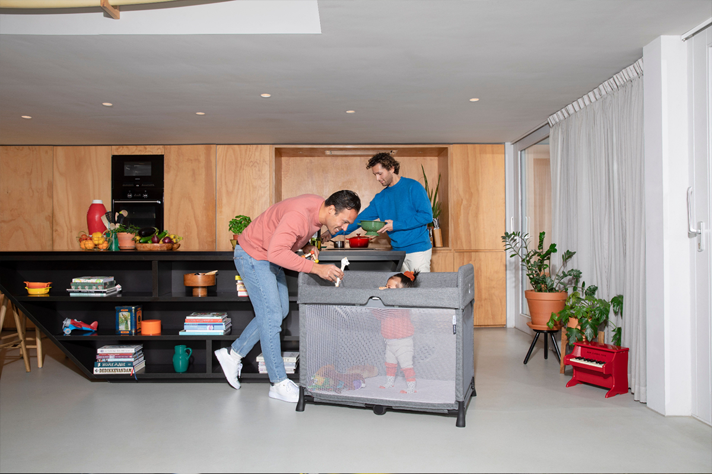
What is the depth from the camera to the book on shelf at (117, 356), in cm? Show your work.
Edge pixels: (95, 359), (143, 354)
Actual span across the view ~ 32.0 cm
Apparent span = sqrt((143 - 95)**2 + (359 - 354)**2) = 48 px
Focal length ~ 460 px
Depth = focal length * actual span / apparent span = 460 * 32.0 / 48 = 306.7 cm
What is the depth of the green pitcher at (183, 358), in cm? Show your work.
Edge pixels: (184, 345), (179, 372)
Actual span across the view ~ 18.9 cm
Apparent span = sqrt((184 - 179)**2 + (372 - 345)**2) = 27 px
Depth = focal length * actual span / apparent span = 460 * 18.9 / 27 = 322.0 cm
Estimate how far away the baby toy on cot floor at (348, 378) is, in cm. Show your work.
Edge pixels: (315, 373), (376, 375)
Actual span across the view ~ 31.7 cm
Apparent span = sqrt((376 - 315)**2 + (375 - 373)**2) = 61 px
Depth = focal length * actual span / apparent span = 460 * 31.7 / 61 = 239.0 cm
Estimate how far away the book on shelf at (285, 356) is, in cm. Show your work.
Edge pixels: (256, 357), (298, 357)
Actual span across the view ~ 28.0 cm
Apparent span = 298 - 256 = 42 px
Depth = focal length * actual span / apparent span = 460 * 28.0 / 42 = 306.7 cm
